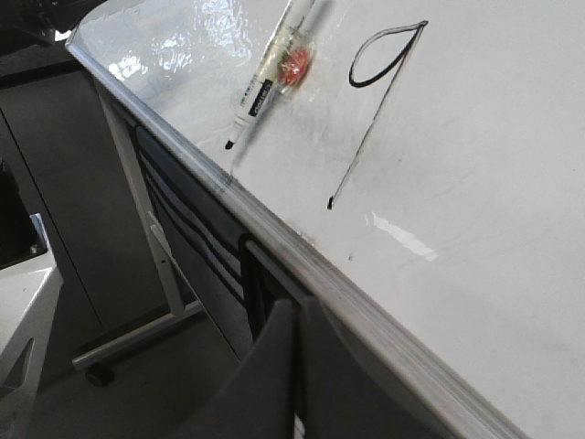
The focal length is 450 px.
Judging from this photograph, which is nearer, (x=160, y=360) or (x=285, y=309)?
(x=285, y=309)

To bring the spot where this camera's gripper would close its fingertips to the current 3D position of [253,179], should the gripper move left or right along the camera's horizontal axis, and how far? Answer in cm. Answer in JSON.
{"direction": "left", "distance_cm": 3.2}

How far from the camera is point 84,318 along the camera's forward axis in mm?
1223

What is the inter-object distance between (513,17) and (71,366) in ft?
4.616

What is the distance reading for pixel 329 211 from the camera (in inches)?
10.59

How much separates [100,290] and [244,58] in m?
1.002

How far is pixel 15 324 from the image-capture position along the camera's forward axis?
0.413 m

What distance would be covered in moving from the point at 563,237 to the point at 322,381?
148 millimetres

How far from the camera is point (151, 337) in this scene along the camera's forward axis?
1382mm

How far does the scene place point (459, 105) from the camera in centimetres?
22.7

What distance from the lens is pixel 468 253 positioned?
20.4 centimetres

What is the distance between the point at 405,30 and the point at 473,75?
0.059 meters

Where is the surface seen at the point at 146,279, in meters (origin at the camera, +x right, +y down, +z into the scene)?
(-0.417, 0.193, 1.252)

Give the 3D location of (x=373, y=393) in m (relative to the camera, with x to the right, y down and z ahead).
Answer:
(0.012, 0.029, 0.071)

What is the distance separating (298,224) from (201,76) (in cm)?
22.6

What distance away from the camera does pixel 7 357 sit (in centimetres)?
40.2

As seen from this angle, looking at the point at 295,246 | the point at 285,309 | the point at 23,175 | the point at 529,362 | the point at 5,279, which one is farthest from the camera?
the point at 23,175

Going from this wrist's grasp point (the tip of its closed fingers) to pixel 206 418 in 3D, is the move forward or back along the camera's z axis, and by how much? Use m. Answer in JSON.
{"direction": "back", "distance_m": 0.052}

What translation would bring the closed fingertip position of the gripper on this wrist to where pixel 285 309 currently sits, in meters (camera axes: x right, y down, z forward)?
(-0.003, -0.009, -0.014)

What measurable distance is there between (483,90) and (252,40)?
227 mm

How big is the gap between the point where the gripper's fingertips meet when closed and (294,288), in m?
0.156

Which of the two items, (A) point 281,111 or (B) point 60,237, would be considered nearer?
(A) point 281,111

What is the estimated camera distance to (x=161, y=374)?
1.295m

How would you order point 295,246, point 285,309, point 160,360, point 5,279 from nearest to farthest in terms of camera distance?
1. point 285,309
2. point 295,246
3. point 5,279
4. point 160,360

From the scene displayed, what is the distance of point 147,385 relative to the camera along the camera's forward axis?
1.273 m

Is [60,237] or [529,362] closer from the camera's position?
[529,362]

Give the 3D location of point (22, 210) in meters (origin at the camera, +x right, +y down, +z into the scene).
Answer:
(-0.271, 0.001, 0.448)
